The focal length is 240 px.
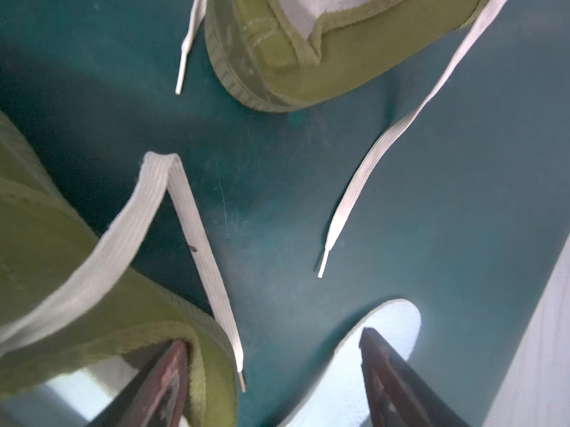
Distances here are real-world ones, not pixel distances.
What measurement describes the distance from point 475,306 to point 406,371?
0.965 ft

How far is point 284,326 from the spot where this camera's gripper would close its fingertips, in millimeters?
107

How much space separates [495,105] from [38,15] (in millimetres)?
344

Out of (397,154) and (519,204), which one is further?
(519,204)

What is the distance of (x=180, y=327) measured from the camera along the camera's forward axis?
87mm

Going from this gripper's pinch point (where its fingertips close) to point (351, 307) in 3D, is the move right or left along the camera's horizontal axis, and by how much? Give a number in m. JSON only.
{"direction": "right", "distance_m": 0.065}

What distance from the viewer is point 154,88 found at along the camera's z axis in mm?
129

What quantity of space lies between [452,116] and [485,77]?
4.7 cm

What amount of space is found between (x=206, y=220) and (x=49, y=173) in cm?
8.5

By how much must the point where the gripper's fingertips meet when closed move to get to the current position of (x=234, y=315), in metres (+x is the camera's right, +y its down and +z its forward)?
(-0.032, 0.022, 0.081)

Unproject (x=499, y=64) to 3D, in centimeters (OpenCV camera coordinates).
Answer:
(19.4, -12.7, 23.0)

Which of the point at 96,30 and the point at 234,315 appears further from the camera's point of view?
the point at 234,315

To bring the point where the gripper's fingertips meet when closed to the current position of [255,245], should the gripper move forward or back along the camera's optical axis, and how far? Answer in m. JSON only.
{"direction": "forward", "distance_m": 0.077}

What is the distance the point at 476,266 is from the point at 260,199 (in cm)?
26.4

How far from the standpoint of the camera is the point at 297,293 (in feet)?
0.64

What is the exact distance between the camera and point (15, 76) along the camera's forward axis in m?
0.11

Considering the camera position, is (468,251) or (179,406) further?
(468,251)

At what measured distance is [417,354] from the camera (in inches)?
10.74

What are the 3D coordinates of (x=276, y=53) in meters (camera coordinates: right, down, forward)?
(-0.003, -0.058, 0.092)

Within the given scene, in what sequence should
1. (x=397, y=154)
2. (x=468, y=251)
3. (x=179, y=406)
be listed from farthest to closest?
(x=468, y=251) > (x=397, y=154) > (x=179, y=406)

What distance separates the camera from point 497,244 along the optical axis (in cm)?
29.1

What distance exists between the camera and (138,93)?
0.13 metres

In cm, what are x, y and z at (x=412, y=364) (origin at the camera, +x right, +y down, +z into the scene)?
(13.6, 15.2, 27.2)

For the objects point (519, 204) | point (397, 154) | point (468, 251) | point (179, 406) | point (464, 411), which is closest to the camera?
point (179, 406)

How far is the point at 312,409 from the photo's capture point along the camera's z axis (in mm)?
215

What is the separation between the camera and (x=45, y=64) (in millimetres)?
109

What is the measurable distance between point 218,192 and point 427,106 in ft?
0.61
